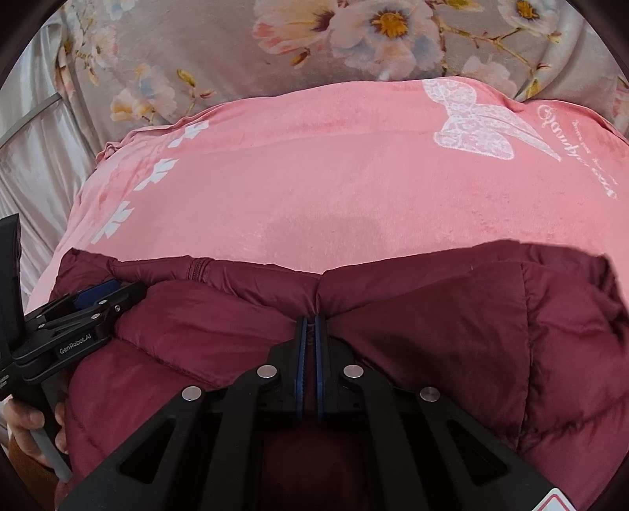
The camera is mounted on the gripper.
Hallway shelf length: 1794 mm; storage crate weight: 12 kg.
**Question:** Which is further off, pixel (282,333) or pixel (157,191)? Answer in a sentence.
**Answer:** Pixel (157,191) is deeper.

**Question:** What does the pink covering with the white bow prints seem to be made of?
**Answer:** Soft fabric

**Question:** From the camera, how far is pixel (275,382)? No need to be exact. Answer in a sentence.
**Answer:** Pixel (275,382) sits about 0.07 m away.

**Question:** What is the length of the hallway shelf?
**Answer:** The hallway shelf is 1794 mm long.

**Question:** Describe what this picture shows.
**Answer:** Black gripper jaws are at a puffy maroon garment on a pink cloth, with floral fabric behind it and a hand holding another black gripper device at the left.

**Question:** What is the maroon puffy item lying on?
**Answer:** It is lying on a pink cloth with white bow prints.

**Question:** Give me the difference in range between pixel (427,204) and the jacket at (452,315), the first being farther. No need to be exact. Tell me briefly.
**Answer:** Roughly 0.09 m farther from the camera.

